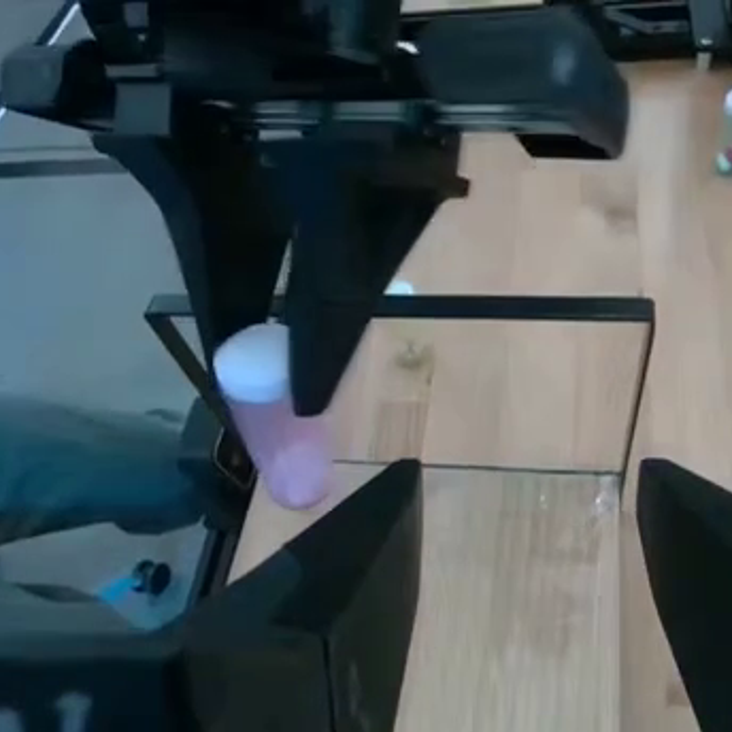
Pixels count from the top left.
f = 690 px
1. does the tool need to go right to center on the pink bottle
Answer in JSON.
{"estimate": false}
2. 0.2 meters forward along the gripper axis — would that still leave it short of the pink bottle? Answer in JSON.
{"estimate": false}
